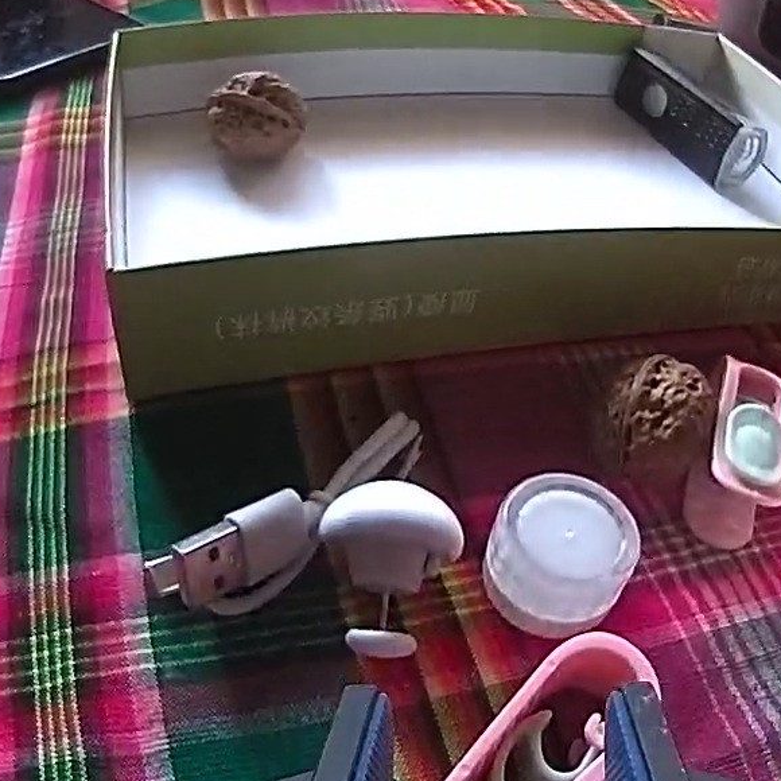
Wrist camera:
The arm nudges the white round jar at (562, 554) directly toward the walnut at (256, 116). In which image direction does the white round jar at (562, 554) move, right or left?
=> Left.
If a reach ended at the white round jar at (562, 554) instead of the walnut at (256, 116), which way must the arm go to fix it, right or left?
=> Left.
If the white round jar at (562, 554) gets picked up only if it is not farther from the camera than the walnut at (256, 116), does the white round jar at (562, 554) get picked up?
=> Yes.
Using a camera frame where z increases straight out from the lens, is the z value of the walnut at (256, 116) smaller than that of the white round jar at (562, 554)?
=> No.
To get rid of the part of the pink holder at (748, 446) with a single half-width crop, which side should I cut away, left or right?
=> Right.
